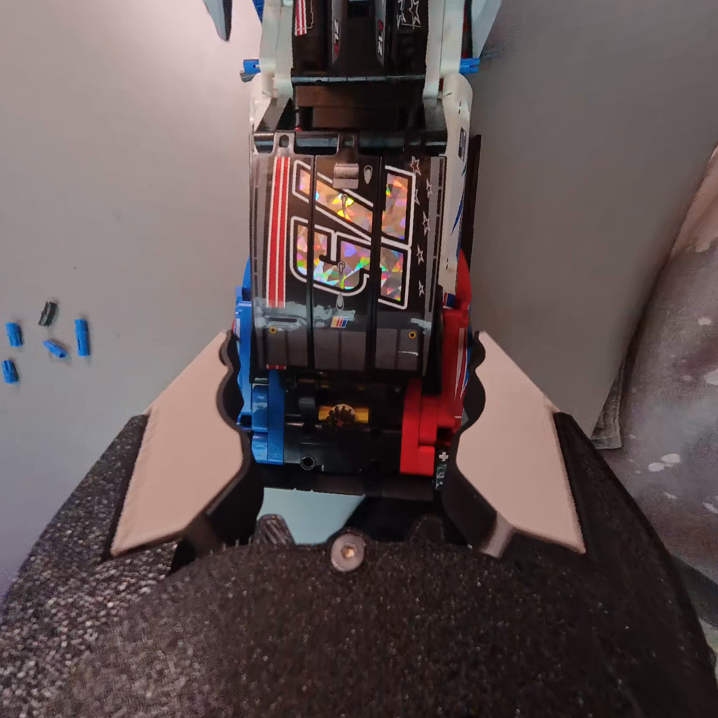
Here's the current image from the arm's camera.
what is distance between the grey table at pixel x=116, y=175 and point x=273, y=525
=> Around 9.2 inches
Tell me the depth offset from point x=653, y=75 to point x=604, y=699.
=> Around -4.8 inches
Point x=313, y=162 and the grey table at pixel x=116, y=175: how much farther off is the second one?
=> Around 2.9 inches
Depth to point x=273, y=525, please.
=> Around 2.3 inches
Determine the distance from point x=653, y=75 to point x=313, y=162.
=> Around 7.8 inches
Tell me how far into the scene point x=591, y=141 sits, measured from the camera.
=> Around 6.5 inches
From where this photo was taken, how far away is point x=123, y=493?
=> Around 2.5 inches
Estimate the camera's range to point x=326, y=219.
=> Around 4.4 inches
